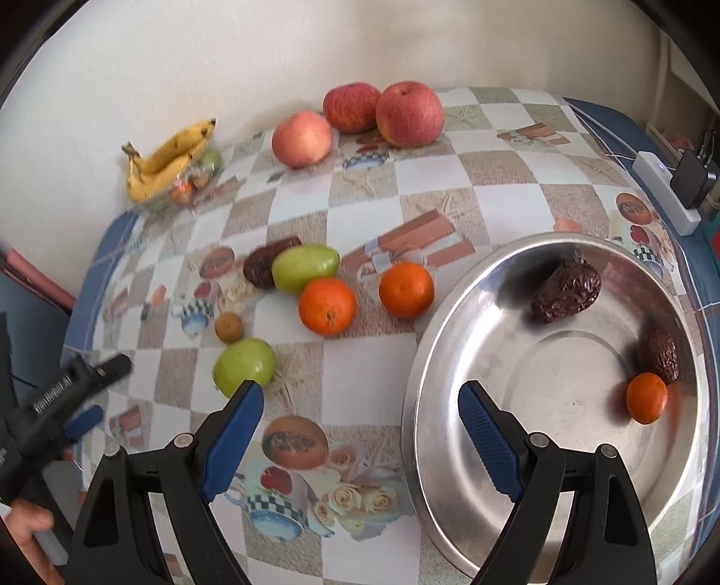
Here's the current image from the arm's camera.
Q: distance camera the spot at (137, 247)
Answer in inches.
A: 14.6
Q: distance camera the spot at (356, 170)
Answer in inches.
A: 10.4
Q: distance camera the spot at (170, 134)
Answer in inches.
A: 14.0
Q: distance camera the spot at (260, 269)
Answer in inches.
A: 8.4
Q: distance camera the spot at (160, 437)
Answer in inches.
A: 8.1
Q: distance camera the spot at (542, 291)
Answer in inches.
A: 5.9
